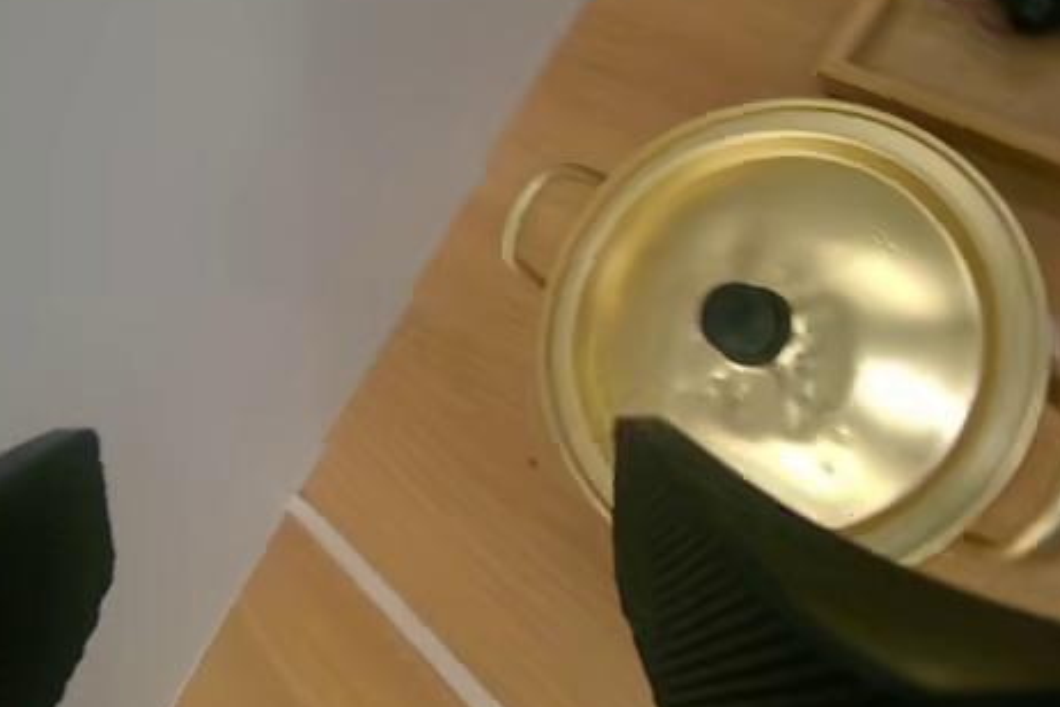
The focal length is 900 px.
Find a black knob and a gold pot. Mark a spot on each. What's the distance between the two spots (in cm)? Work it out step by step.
Black knob: at (742, 317), depth ≈ 28.5 cm
Gold pot: at (799, 283), depth ≈ 30.2 cm
Gap across the image ≈ 2.7 cm
Depth gap = 30.2 - 28.5 = 1.7 cm
Straight-line distance = √(gap across the image² + depth gap²) = √(2.7² + 1.7²) = 3.2 cm
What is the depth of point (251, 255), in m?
0.406
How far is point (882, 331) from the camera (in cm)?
28.6
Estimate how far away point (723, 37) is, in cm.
42.4
